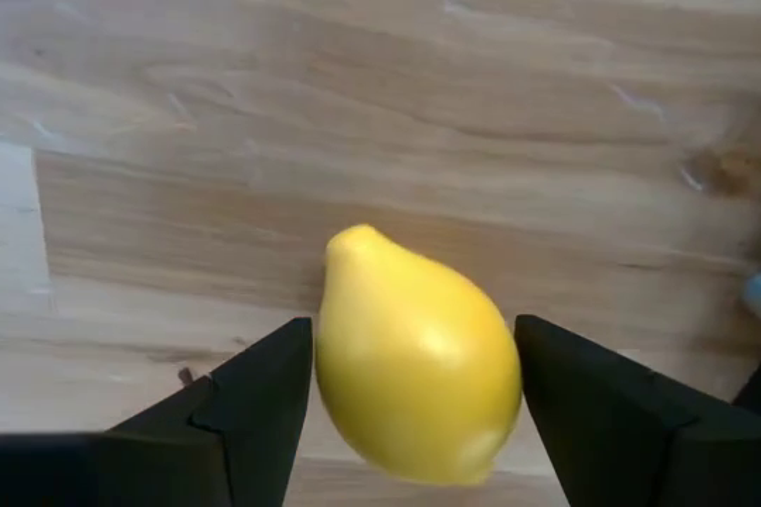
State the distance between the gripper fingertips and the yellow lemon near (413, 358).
2.5 centimetres
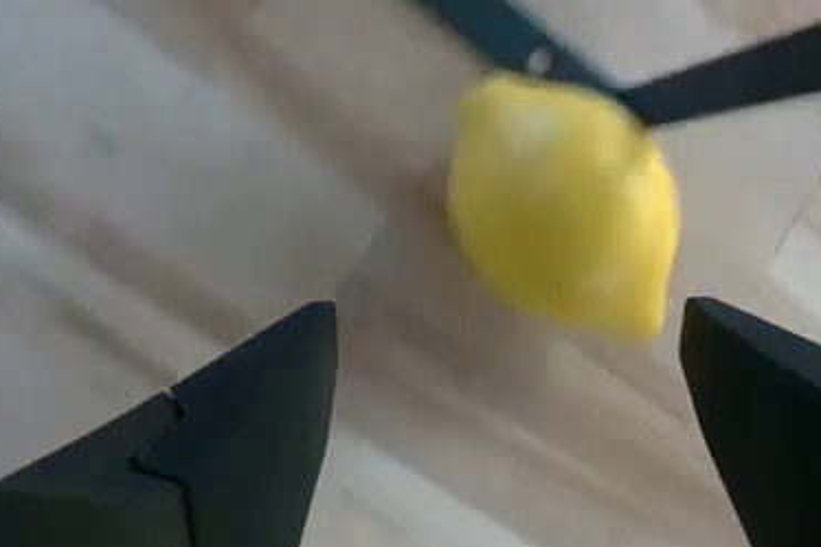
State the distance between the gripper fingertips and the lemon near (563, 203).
2.9 centimetres
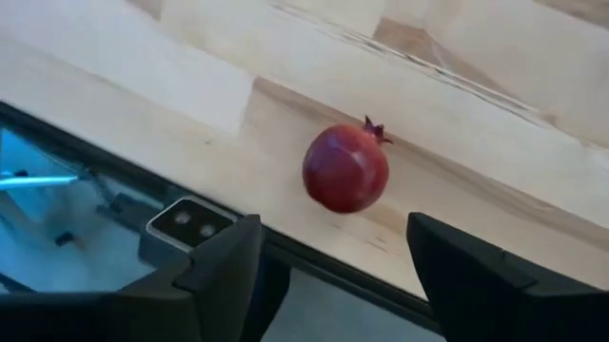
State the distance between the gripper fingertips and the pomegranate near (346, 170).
5.0 centimetres
